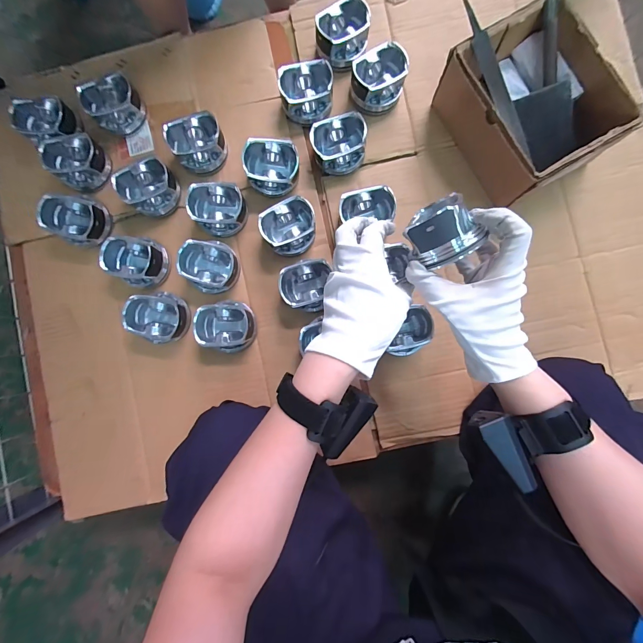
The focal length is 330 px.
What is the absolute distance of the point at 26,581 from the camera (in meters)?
0.666

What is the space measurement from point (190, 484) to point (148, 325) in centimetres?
22.8

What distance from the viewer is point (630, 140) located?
18.00 inches

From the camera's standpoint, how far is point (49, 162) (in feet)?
1.529

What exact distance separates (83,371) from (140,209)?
0.834 ft

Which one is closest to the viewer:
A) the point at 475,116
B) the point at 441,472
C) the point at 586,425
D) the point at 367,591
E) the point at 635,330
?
the point at 586,425

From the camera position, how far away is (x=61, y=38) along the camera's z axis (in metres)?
0.775

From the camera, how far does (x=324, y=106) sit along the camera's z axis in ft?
1.565

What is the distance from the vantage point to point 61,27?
0.762 m

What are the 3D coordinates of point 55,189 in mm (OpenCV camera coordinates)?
(-480, -238, 587)

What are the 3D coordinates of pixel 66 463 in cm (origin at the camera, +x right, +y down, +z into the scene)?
(-37.7, 21.0, 48.2)

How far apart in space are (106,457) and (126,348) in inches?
6.25

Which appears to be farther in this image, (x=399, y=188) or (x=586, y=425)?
(x=399, y=188)

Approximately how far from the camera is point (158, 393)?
49.6 cm

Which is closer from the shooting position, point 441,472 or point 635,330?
point 635,330

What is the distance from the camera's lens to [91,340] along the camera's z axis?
50.0cm

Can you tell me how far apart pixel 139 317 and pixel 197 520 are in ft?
1.010

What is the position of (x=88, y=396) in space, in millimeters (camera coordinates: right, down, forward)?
(-346, 112, 484)

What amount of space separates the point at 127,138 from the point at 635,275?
773mm

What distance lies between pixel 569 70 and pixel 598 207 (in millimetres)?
183

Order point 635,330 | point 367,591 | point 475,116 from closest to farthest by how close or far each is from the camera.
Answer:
point 367,591 < point 475,116 < point 635,330

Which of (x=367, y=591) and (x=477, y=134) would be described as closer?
(x=367, y=591)

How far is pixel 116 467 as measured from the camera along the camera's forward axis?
18.55 inches
